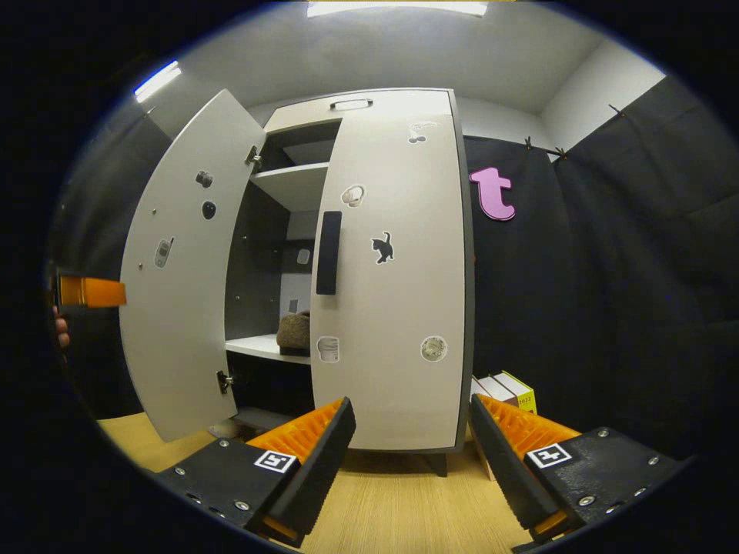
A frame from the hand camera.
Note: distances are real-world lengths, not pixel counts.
Q1. Report the point-to-point distance between the spot at (581, 275) and the spot at (287, 165).
A1. That's roughly 126.0cm.

Q2. does the camera sit more than 40cm from the spot at (287, 165)
Write 1 for yes and 0 for no.
A2. 1

Q3. Distance of the spot at (595, 205) from the lens?
A3. Around 68.5cm.

